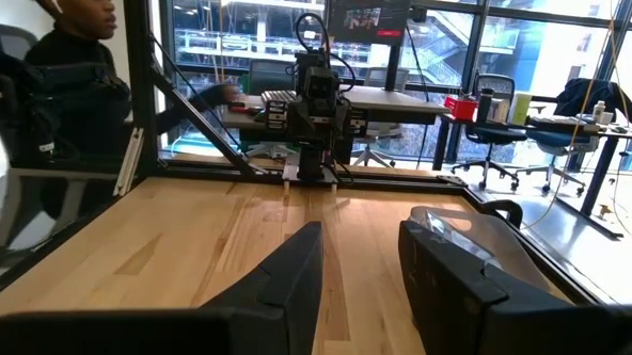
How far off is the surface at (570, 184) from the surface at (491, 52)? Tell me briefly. Just about 1.56 metres.
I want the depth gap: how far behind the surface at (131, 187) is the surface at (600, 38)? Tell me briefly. Just about 2.23 metres.
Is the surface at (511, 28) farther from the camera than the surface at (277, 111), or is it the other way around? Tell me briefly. The surface at (511, 28), I'd say.
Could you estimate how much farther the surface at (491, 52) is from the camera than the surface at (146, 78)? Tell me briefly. by 2.34 metres
